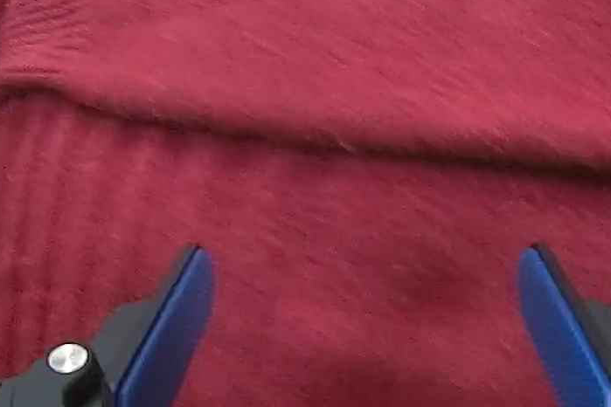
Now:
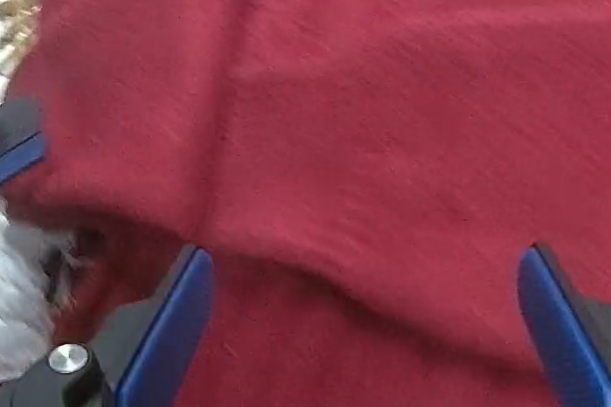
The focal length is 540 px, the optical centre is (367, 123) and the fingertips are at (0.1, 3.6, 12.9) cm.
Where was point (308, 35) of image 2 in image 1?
out of view
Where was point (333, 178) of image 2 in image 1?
[69, 12]
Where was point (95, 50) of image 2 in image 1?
out of view
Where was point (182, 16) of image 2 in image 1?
out of view
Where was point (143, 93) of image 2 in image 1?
out of view
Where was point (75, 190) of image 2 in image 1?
out of view
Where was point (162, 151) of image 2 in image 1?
out of view
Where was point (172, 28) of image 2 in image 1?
out of view
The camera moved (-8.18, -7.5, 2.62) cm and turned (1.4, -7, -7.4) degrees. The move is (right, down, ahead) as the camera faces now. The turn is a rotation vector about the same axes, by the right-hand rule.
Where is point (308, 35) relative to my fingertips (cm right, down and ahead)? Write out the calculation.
Match in image 1: out of view, so can't triangulate
Depth: about 21.0 cm
Right of the camera = (x - centre x) * depth / focal length = (308 - 367) * 21.0 / 540 = -2.3 cm
Down from the camera = (y - centre y) * depth / focal length = (35 - 123) * 21.0 / 540 = -3.4 cm
From the fingertips = (right, down, depth) - fingertips = (-2.3, -3.4, 21.0) - (0.1, 3.6, 12.9) = (-2.4, -7.0, 8.1) cm
Between the fingers? no
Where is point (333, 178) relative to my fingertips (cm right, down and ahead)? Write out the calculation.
Match in image 1: (69, 12)
Lens distortion: too large to triangulate
Depth: about 18.7 cm
Right of the camera = (x - centre x) * depth / focal length = (333 - 367) * 18.7 / 540 = -1.2 cm
Down from the camera = (y - centre y) * depth / focal length = (178 - 123) * 18.7 / 540 = 1.9 cm
From the fingertips = (right, down, depth) - fingertips = (-1.2, 1.9, 18.7) - (0.1, 3.6, 12.9) = (-1.3, -1.7, 5.8) cm
Between the fingers? no
